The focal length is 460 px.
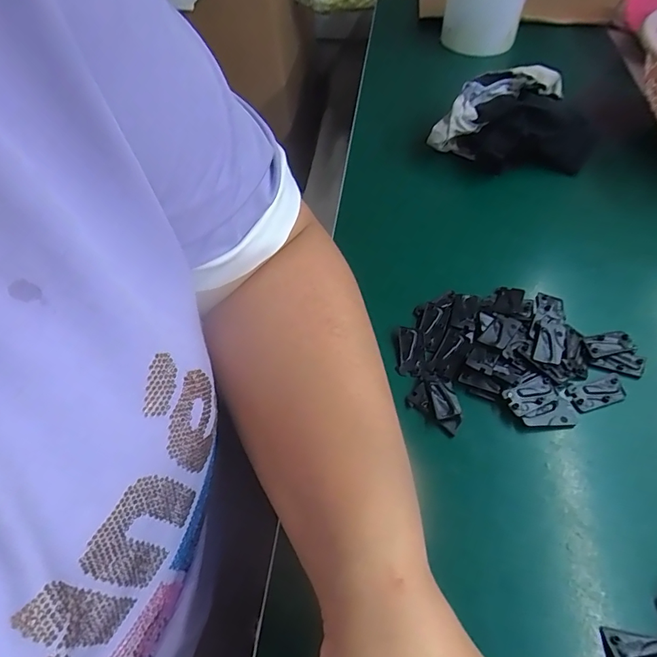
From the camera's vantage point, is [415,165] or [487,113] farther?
[415,165]

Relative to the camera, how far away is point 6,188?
13.0 centimetres

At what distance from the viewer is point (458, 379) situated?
0.920 ft

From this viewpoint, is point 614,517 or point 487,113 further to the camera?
point 487,113

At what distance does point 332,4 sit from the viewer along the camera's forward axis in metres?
0.690

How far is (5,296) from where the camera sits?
0.134m

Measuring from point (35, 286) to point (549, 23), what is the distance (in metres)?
0.645

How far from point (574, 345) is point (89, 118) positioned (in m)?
0.286

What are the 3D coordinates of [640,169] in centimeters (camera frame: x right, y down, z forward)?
(27.4, -14.0, 40.1)

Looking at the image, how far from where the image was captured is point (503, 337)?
28.8 centimetres

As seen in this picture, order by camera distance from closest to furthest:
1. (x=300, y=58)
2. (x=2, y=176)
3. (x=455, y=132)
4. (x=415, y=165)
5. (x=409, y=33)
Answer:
(x=2, y=176) < (x=455, y=132) < (x=415, y=165) < (x=409, y=33) < (x=300, y=58)

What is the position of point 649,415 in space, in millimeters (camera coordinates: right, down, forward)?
(186, 50, 263)

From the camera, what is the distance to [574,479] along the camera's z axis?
0.247 m

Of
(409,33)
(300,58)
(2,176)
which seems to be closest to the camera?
(2,176)

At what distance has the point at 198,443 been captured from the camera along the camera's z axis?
20.0 cm

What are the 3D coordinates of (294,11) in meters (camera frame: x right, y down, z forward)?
(-0.053, -0.498, 0.715)

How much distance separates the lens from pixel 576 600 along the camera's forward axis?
21.4 cm

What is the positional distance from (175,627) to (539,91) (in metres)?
0.489

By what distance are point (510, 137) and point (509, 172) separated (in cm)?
3.4

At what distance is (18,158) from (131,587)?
16.4cm

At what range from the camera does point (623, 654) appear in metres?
0.199

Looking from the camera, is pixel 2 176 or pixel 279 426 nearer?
pixel 2 176

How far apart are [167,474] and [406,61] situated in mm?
536
